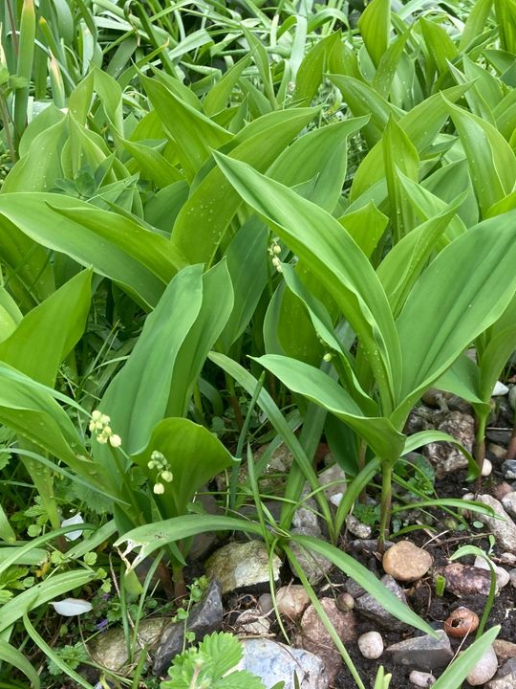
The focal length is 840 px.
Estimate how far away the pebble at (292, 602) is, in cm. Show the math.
Endpoints: (292, 584), (292, 620)
Actual size ≈ 2.2 cm
Apparent size = 620 - 584 = 36 px
Distance = focal length * actual size / apparent size = 840 * 2.2 / 36 = 51.3 cm
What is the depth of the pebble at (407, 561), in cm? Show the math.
Endpoints: (386, 550), (426, 574)
Actual size ≈ 2.9 cm
Apparent size = sqrt((426 - 386)^2 + (574 - 550)^2) = 47 px
Distance = focal length * actual size / apparent size = 840 * 2.9 / 47 = 51.8 cm
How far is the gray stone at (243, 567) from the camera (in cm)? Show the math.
Endpoints: (206, 574), (279, 557)
Actual size ≈ 4.6 cm
Apparent size = sqrt((279 - 206)^2 + (574 - 557)^2) = 75 px
Distance = focal length * actual size / apparent size = 840 * 4.6 / 75 = 51.5 cm
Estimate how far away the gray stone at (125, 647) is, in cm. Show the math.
Endpoints: (92, 661), (170, 619)
Actual size ≈ 5.1 cm
Apparent size = sqrt((170 - 92)^2 + (661 - 619)^2) = 89 px
Distance = focal length * actual size / apparent size = 840 * 5.1 / 89 = 48.1 cm
